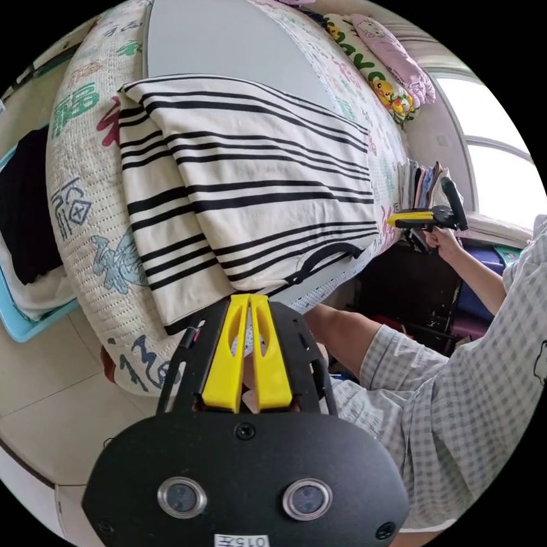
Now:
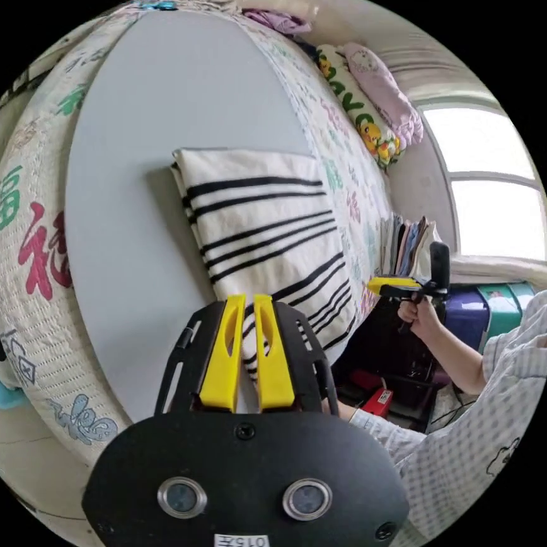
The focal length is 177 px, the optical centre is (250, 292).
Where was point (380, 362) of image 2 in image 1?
[400, 306]
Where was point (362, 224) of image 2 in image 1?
[378, 158]
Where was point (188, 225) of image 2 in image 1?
moved
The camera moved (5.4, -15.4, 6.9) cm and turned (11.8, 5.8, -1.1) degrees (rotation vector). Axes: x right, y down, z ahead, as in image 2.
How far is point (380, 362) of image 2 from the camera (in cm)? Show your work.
Match in image 1: (400, 306)
Lens distortion: too large to triangulate
Depth ≈ 96.2 cm
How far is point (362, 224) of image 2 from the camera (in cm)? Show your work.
Match in image 1: (378, 158)
Lens distortion: too large to triangulate
Depth ≈ 50.8 cm
